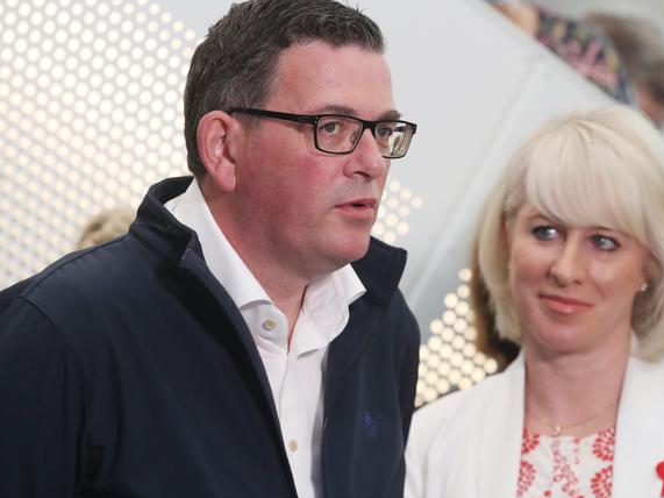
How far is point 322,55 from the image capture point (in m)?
3.16

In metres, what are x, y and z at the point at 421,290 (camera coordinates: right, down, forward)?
(0.18, 0.08, 4.95)

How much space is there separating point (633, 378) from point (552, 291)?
23 cm

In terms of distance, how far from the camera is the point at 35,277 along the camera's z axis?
9.73 feet

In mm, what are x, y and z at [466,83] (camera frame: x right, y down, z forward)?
(276, -340, 4975)

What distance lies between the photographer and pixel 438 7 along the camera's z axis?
16.2 feet

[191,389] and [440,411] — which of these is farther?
[440,411]

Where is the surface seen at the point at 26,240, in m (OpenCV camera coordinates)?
(-0.56, -0.02, 4.42)

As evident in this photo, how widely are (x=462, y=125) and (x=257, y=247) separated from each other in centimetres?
178

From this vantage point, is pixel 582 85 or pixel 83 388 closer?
pixel 83 388

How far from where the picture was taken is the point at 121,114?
4450 mm

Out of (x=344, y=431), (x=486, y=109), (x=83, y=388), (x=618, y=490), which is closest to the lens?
(x=83, y=388)

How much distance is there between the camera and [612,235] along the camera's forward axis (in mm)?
4330

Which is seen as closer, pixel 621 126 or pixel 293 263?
pixel 293 263

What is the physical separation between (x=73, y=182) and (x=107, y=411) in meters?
1.55

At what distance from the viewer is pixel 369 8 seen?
4776 millimetres

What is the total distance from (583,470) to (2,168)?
1.17 metres

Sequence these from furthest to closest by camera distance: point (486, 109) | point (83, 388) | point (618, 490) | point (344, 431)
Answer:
point (486, 109)
point (618, 490)
point (344, 431)
point (83, 388)

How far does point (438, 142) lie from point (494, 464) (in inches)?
34.1

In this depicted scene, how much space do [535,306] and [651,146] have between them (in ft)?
1.17

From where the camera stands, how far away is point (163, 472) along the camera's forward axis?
298 centimetres

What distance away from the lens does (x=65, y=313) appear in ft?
9.46

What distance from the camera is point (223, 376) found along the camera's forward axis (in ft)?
10.3
